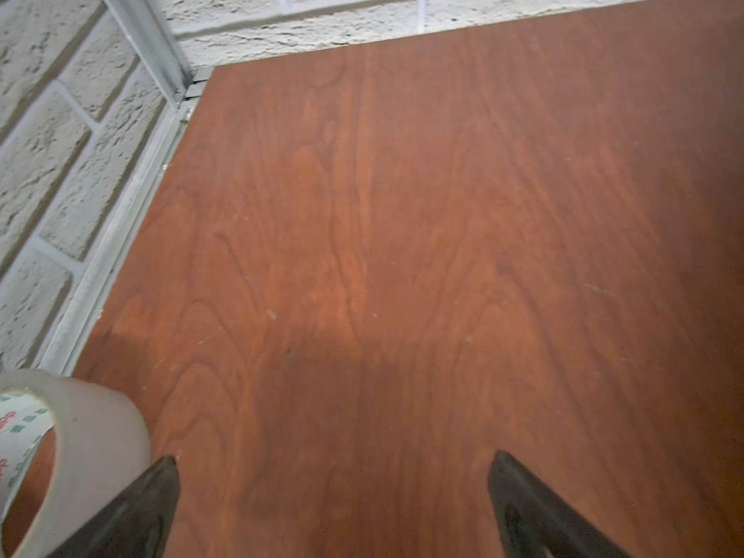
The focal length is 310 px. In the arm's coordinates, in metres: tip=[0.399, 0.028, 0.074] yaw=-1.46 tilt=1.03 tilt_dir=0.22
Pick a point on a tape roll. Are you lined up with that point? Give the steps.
Tape roll: at (97, 425)
Spot straight below the gripper: (361, 472)
Gap right in the picture: about -0.122 m
Gap up in the picture: about 0.019 m
Picture right, in the arm's axes = (cos(yaw), sin(yaw)) = (cos(-1.46), sin(-1.46)) = (0.111, -0.994)
Picture up, in the arm's axes = (-sin(yaw), cos(yaw)) = (0.994, 0.111)
Move = gap right * picture right + gap up * picture up = -0.122 * (0.111, -0.994) + 0.019 * (0.994, 0.111) = (0.005, 0.123) m
New position = tip + move = (0.399, 0.028) + (0.005, 0.123) = (0.404, 0.151) m
Length of the move = sqrt(0.005^2 + 0.123^2) = 0.123 m
Lined up (within 0.02 m)? 0.123 >= 0.02, so no
